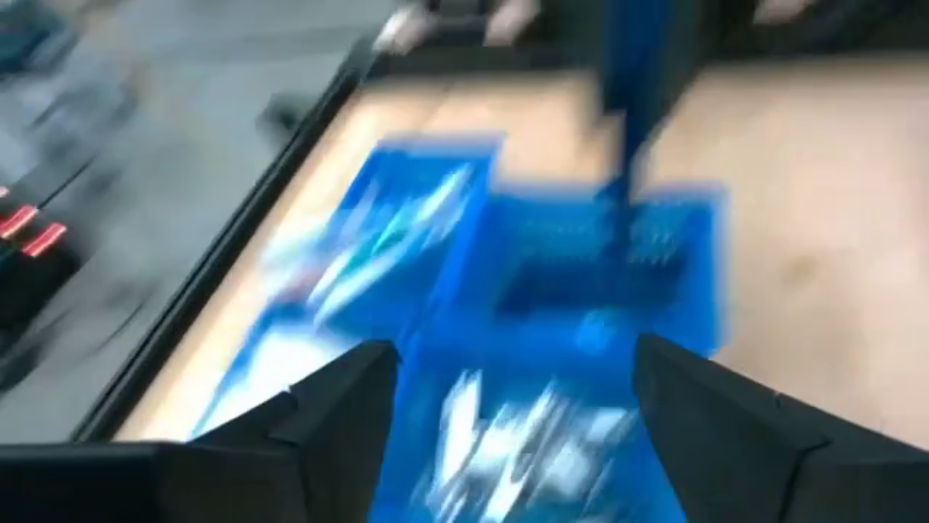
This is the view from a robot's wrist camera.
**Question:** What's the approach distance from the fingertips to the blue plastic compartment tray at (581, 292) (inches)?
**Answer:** 8.3 in

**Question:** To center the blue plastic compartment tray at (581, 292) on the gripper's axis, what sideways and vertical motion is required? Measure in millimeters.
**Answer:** 69 mm to the right, 76 mm down

